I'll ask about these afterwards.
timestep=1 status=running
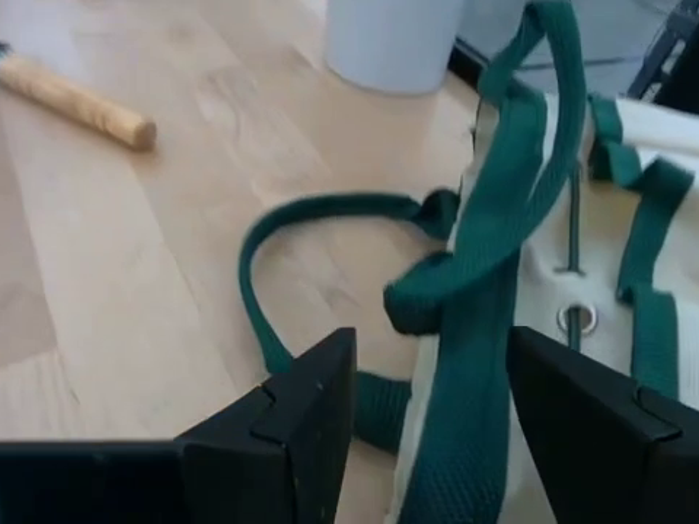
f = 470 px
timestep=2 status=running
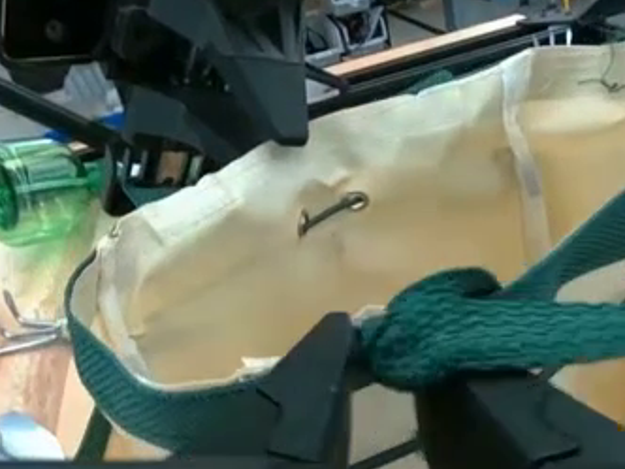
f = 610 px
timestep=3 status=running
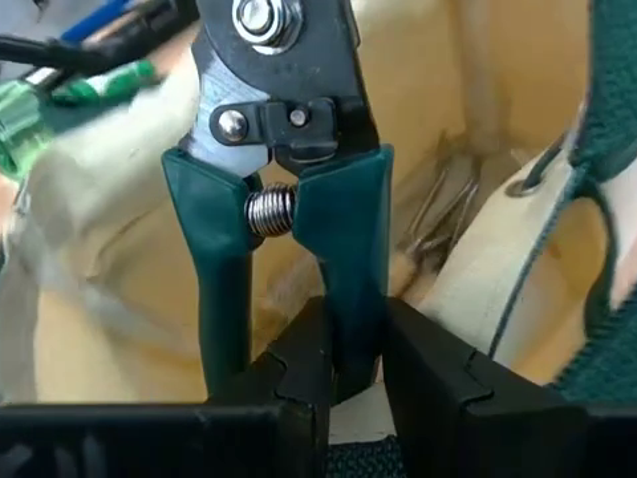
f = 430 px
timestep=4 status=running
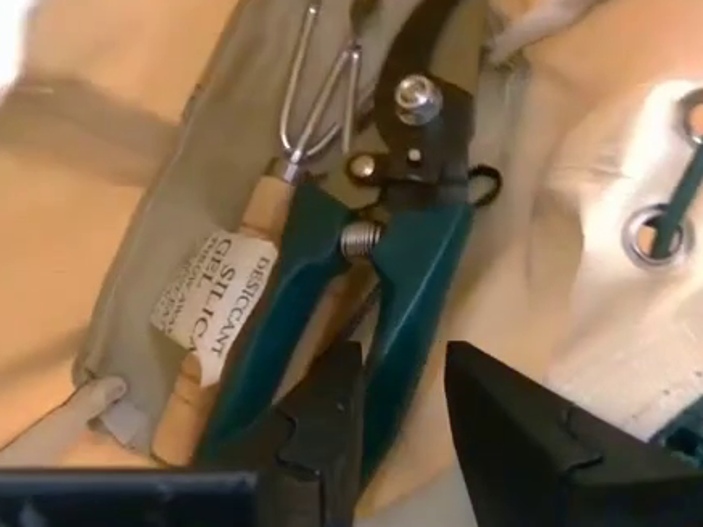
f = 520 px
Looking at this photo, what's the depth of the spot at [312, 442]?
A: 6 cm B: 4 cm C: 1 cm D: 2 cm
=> A
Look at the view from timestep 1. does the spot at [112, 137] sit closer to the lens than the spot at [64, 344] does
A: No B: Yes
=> A
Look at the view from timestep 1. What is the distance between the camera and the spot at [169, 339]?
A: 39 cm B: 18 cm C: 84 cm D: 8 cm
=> B
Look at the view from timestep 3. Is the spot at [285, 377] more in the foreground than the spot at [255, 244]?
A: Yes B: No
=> A
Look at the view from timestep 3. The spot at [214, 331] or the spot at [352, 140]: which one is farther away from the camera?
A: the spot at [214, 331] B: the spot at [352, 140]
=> A
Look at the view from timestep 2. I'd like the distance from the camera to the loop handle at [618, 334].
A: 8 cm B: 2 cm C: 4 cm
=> A
